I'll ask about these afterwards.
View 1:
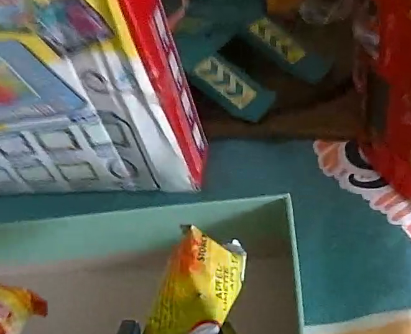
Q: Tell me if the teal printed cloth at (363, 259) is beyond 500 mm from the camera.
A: No
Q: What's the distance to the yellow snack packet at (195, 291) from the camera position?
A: That's 134 mm.
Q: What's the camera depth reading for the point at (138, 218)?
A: Its depth is about 264 mm.
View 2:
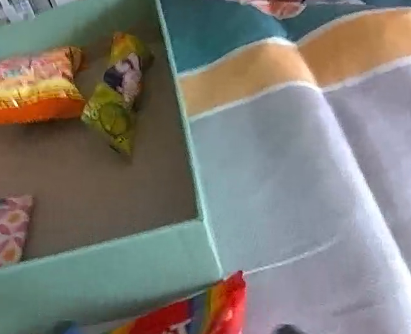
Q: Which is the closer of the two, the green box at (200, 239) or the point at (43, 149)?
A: The green box at (200, 239) is in front.
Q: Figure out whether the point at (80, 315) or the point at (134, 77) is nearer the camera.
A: The point at (80, 315) is closer to the camera.
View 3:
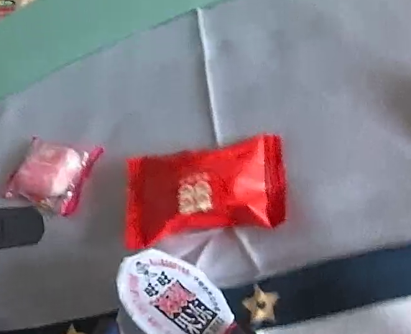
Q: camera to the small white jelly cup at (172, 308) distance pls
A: Depth: 135 mm.
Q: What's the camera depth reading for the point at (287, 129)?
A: Looks like 213 mm.
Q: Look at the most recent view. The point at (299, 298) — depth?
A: It's about 167 mm away.
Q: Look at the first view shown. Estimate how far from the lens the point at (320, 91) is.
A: Around 374 mm.
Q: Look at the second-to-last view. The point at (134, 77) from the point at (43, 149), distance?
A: Around 79 mm, point to point.
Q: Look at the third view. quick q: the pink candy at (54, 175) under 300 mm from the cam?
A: Yes
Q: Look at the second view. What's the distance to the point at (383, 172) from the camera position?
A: The camera is 242 mm from the point at (383, 172).
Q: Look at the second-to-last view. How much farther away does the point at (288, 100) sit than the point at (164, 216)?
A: Estimated 39 mm.
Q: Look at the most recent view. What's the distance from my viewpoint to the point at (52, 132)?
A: Somewhere near 281 mm.
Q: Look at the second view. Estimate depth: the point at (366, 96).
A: Its depth is about 284 mm.
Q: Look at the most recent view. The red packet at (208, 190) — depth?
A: Looks like 192 mm.
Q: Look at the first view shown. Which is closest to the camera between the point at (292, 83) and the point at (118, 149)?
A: The point at (118, 149), I think.
